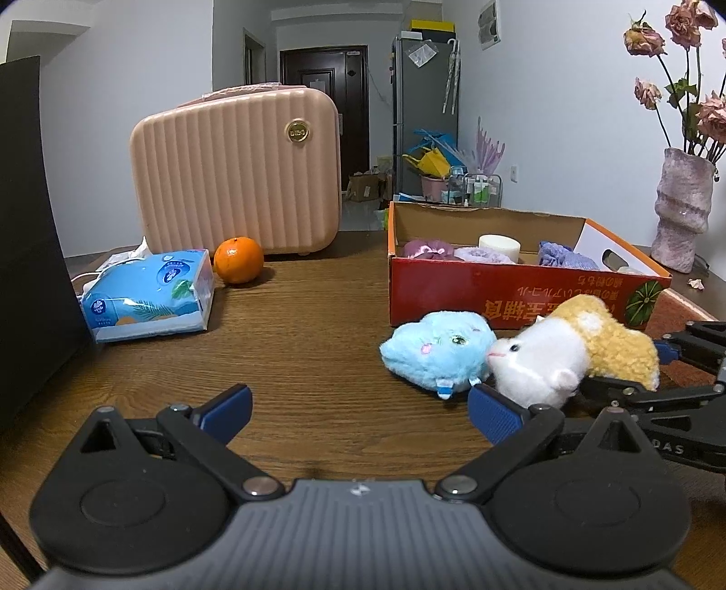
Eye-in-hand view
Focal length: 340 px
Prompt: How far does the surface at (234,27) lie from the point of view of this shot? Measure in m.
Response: 2.153 m

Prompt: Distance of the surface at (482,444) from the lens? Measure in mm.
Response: 197 mm

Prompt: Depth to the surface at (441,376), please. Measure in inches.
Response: 8.7 in

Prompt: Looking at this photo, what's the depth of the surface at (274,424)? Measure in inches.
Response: 8.5 in

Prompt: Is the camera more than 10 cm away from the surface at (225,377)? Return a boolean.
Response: true

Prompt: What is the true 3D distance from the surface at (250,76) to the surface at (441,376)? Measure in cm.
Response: 403.5 cm

